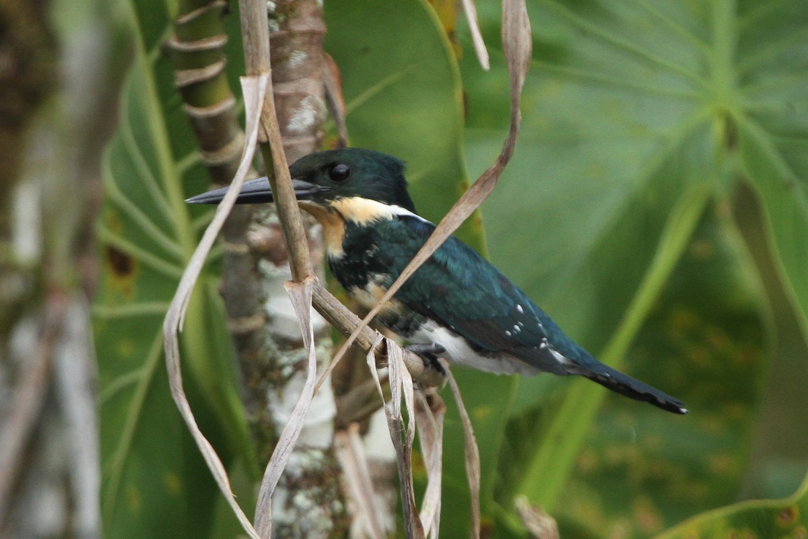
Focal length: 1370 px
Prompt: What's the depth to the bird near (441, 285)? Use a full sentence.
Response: The bird near (441, 285) sits 19.2 inches from the camera.

